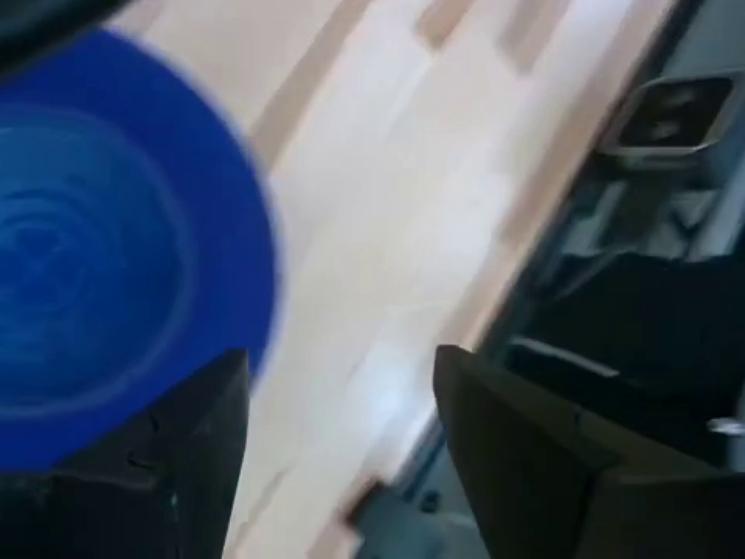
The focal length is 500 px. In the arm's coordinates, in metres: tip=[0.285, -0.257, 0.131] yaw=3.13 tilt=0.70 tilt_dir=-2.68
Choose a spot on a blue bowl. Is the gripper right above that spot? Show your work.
Blue bowl: pixel (38, 246)
Where the gripper would land: (189, 329)
Offset right in the picture: about -0.046 m
Offset up in the picture: about 0.029 m
Picture right, in the arm's axes = (cos(yaw), sin(yaw)) = (cos(3.13), sin(3.13)) = (-1.000, 0.012)
Picture up, in the arm's axes = (-sin(yaw), cos(yaw)) = (-0.012, -1.000)
Move = offset right * picture right + offset up * picture up = -0.046 * (-1.000, 0.012) + 0.029 * (-0.012, -1.000) = (0.046, -0.030) m
Goal = tip + move = (0.285, -0.257) + (0.046, -0.030) = (0.331, -0.287) m
Distance to move = sqrt(0.046^2 + (-0.030)^2) = 0.055 m
Lined up (within 0.02 m)? 0.055 >= 0.02, so no
